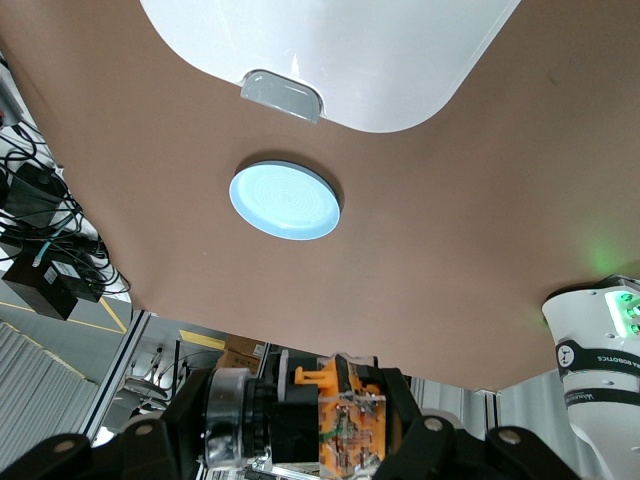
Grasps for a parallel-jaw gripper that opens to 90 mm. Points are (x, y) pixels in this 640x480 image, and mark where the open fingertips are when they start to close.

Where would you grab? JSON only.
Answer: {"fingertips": [[307, 210], [348, 222]]}

